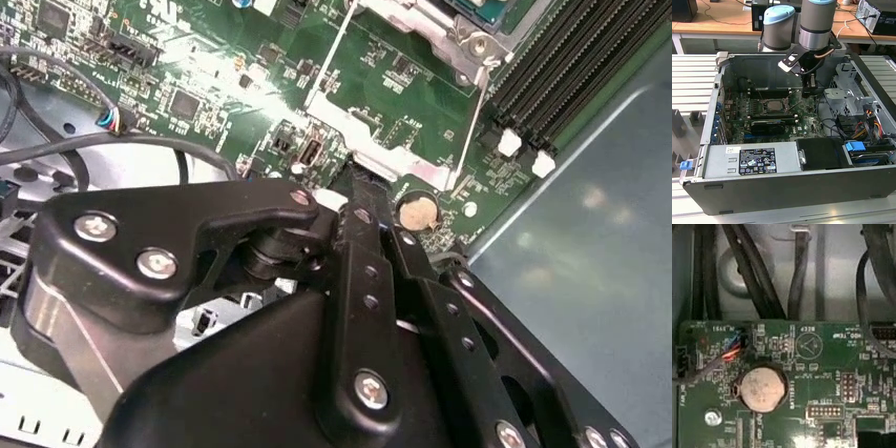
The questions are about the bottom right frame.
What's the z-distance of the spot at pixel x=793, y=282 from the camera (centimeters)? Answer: 22.1
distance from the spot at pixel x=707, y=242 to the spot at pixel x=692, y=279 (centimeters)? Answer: 1.9
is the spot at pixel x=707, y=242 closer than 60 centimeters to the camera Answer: yes
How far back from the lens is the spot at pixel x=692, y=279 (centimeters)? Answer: 22.8
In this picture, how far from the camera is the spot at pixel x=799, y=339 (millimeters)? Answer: 212
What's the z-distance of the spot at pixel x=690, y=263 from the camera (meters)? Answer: 0.228
